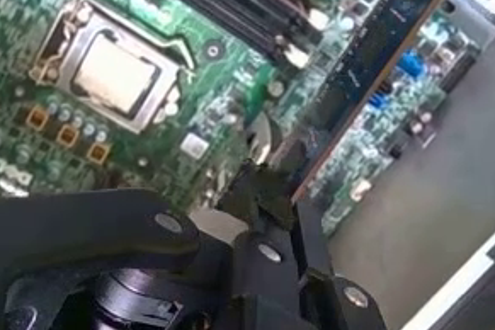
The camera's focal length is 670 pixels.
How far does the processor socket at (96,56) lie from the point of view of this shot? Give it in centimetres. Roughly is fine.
35 centimetres.
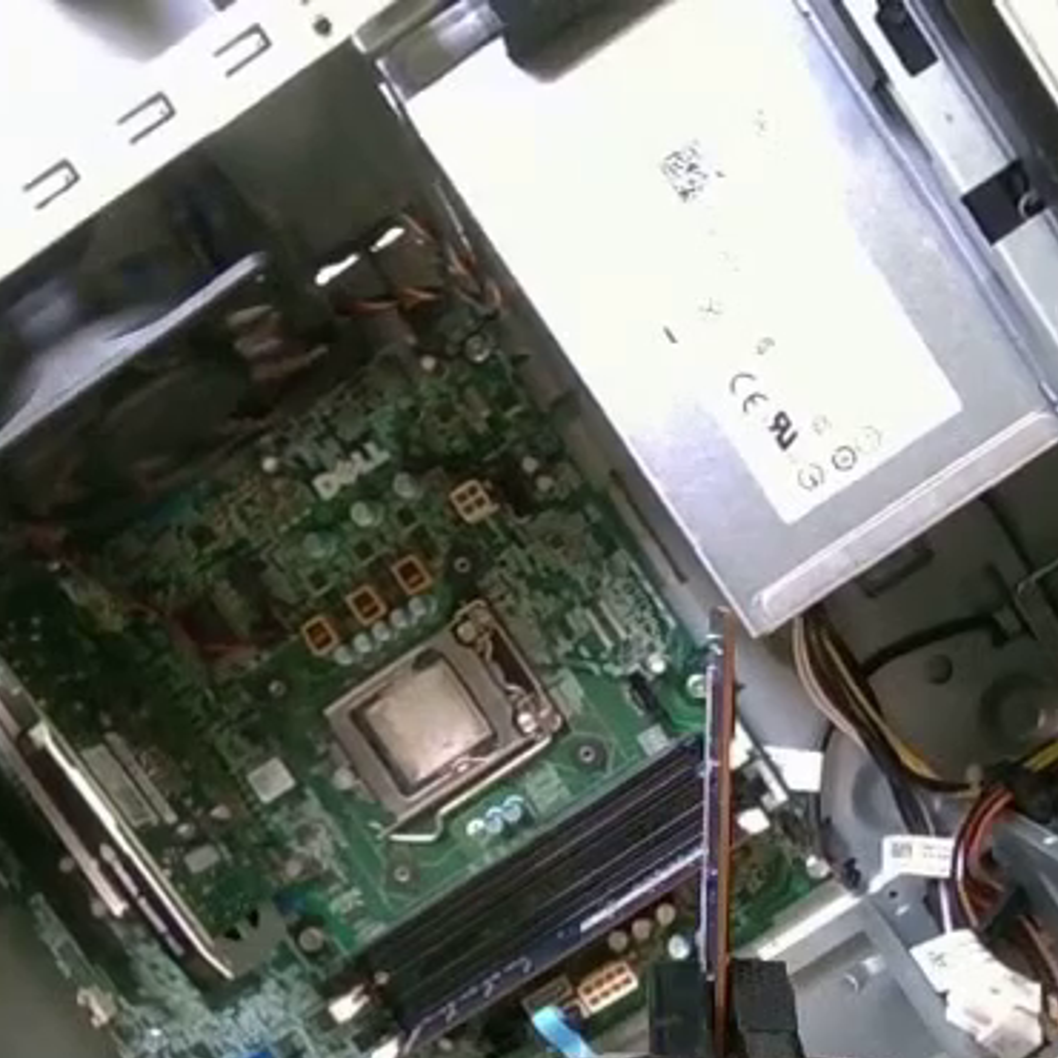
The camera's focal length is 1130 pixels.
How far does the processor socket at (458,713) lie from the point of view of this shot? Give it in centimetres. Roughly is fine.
37 centimetres.
